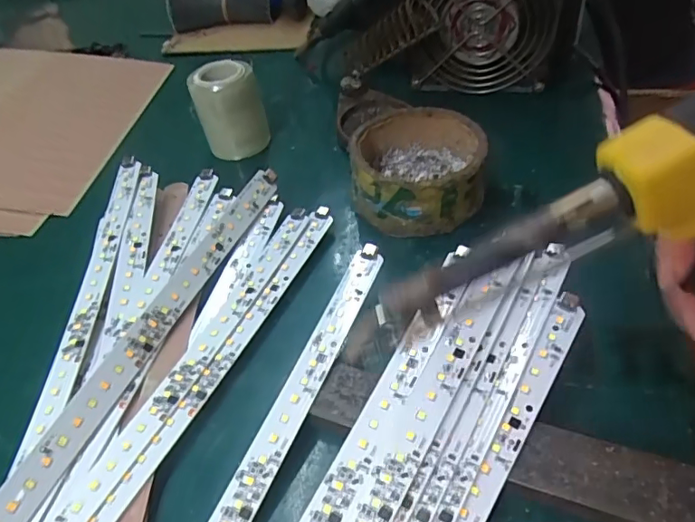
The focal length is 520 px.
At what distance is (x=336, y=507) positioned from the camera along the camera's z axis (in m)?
0.216

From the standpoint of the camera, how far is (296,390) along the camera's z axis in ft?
0.824

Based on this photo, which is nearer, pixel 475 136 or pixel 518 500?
pixel 518 500

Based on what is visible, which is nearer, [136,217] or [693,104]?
[693,104]

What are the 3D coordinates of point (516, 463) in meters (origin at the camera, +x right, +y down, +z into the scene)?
(0.071, 0.085, 0.217)

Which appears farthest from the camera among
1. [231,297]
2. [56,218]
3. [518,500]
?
[56,218]

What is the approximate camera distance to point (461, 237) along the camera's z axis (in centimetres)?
33.6

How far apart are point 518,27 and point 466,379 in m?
0.291

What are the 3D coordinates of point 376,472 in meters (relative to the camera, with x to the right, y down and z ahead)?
(0.012, 0.088, 0.215)

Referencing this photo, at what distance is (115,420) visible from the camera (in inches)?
10.08

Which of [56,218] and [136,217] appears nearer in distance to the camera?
[136,217]

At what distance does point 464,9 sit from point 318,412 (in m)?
0.310

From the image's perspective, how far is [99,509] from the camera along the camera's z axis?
225mm

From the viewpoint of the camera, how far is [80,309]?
305mm

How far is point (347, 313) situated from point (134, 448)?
119 millimetres

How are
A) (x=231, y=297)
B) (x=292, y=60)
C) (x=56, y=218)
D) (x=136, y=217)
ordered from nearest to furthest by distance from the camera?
(x=231, y=297) → (x=136, y=217) → (x=56, y=218) → (x=292, y=60)

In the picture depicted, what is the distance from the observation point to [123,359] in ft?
0.878

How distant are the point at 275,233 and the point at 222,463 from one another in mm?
148

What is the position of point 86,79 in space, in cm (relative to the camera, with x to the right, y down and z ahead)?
(-24.1, -16.8, 48.5)

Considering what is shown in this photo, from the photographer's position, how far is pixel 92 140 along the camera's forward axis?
437 mm

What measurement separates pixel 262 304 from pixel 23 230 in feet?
0.674

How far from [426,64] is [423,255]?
0.183 meters

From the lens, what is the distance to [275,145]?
1.388ft
